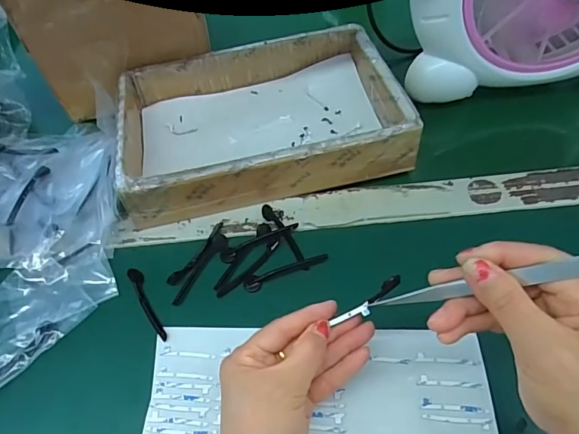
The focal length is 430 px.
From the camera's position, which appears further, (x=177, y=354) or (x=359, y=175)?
(x=359, y=175)

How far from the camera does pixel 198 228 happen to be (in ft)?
1.318

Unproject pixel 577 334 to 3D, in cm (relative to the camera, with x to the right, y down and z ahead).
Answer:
(13.6, 5.6, 21.3)

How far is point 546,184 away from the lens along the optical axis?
406mm

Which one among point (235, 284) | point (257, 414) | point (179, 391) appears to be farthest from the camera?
point (235, 284)

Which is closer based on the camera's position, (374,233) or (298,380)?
(298,380)

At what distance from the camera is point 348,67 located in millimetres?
489

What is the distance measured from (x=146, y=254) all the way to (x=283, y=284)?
0.127 m

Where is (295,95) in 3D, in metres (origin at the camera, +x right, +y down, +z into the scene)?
(0.005, -0.135, 0.484)

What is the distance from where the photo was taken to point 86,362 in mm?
332

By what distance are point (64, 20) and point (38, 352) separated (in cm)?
31.3

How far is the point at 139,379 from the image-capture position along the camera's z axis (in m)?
0.322

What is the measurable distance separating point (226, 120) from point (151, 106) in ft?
0.310

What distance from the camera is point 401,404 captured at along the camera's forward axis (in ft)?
1.005

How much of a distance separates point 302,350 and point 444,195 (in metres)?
0.223

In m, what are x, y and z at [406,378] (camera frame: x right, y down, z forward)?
(0.084, 0.116, 0.316)

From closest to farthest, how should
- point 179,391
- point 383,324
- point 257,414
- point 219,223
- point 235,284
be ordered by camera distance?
1. point 257,414
2. point 383,324
3. point 179,391
4. point 235,284
5. point 219,223

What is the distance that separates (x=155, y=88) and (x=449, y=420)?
423 mm

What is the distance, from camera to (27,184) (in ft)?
1.354

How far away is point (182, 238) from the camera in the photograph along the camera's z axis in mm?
396

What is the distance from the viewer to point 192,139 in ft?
1.489

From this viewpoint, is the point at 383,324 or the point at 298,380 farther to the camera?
the point at 383,324

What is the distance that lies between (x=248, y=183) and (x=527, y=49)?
0.348 meters
